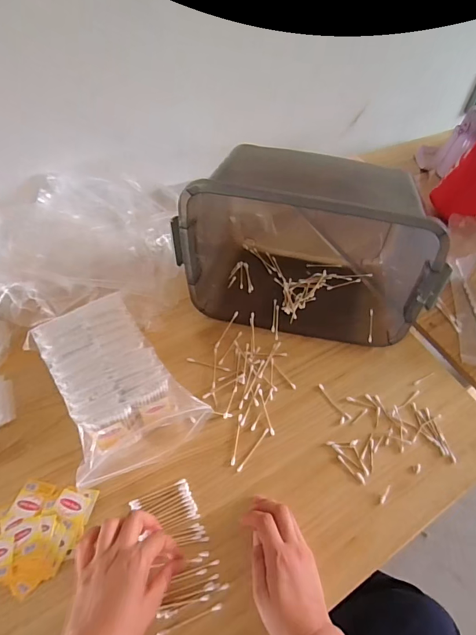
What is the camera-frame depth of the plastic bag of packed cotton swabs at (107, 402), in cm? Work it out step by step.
Edges: (86, 303), (151, 463)
Real size parallel to the image plane ~ 24.6 cm
Size in the image = sqrt((151 - 86)**2 + (463 - 303)**2) = 173 px
Focal length ~ 370 px
Depth = focal length * real size / size in the image = 370 * 24.6 / 173 = 52.6 cm
